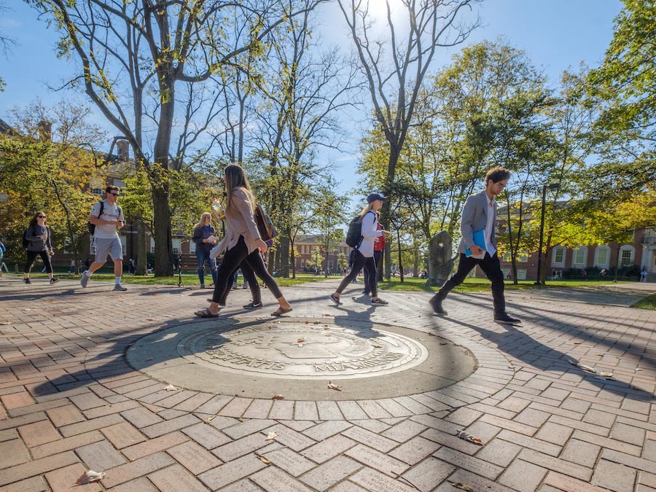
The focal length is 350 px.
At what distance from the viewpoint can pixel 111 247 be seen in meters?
7.45

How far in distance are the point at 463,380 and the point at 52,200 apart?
24905 millimetres

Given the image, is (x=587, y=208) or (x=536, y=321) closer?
(x=536, y=321)

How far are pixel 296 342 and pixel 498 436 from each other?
82.3 inches

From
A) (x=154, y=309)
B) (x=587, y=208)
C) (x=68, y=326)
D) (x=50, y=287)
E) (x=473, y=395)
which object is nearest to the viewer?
(x=473, y=395)

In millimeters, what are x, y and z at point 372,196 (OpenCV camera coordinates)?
(857, -953, 6688)

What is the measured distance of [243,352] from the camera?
3214 millimetres

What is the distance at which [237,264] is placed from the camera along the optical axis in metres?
4.95

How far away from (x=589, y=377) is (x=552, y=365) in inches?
13.3

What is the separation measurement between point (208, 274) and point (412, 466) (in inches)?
980

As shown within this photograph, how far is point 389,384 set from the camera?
257 centimetres

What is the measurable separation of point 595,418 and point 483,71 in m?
23.0

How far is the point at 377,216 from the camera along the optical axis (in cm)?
702

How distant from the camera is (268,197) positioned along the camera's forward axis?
1705cm

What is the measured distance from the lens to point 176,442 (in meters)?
1.74

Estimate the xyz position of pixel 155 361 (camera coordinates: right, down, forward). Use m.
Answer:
(-1.47, 0.98, 2.94)

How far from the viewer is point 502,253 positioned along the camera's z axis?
2282 cm

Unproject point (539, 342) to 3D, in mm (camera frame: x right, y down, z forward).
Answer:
(2551, 1161, 4211)

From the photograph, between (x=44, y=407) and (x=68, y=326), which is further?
(x=68, y=326)

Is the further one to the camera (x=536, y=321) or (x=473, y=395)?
(x=536, y=321)

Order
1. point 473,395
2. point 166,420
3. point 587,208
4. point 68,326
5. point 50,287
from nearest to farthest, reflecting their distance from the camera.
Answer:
point 166,420
point 473,395
point 68,326
point 50,287
point 587,208

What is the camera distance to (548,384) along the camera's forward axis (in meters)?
2.76

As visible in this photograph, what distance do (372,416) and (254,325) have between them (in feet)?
8.82
